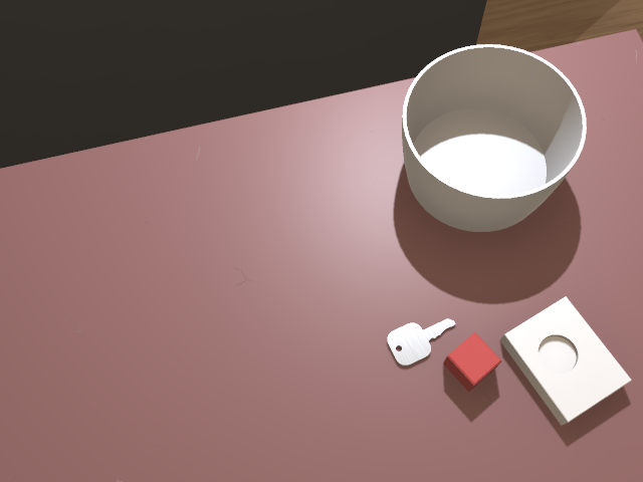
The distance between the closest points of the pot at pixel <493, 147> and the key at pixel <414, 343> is 6.6 cm.
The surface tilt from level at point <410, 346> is 0 deg.
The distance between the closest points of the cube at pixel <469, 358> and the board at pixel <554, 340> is 1.4 cm.
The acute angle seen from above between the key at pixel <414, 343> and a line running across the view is 25 deg.
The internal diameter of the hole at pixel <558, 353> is 2.5 cm.
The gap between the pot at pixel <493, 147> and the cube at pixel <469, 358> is 7.5 cm.
